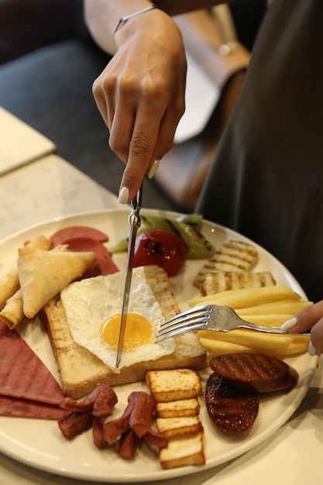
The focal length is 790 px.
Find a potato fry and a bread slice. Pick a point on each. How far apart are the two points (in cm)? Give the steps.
Potato fry: at (247, 297), depth ≈ 61.6 cm
Bread slice: at (94, 368), depth ≈ 57.6 cm
Offset in the image plane ≈ 12.5 cm
Depth offset = 61.6 − 57.6 = 4.0 cm
Distance = √(offset in the image plane² + depth offset²) = √(12.5² + 4.0²) = 13.1 cm
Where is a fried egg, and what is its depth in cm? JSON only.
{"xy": [106, 318], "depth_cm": 61.4}
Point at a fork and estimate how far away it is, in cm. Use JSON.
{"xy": [209, 321], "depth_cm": 57.2}
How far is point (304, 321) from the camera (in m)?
0.55
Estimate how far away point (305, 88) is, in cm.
63.3
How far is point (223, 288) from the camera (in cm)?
64.3
